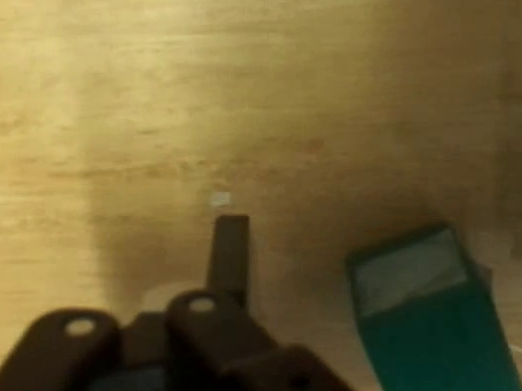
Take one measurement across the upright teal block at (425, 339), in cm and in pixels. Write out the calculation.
Physical span ~ 2.7 cm
Endpoints: (368, 359), (497, 315)
Span in the image = sqrt((497 - 368)**2 + (359 - 315)**2) = 136 px
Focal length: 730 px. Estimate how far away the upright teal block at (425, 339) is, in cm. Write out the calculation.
Depth = focal length * physical span / span in the image = 730 * 2.7 / 136 = 14.5 cm
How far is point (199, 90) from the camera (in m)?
0.17
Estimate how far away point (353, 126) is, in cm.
16.9
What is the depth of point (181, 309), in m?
0.12
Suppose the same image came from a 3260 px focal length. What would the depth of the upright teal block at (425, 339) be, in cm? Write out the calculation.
Depth = focal length * physical span / span in the image = 3260 * 2.7 / 136 = 64.7 cm
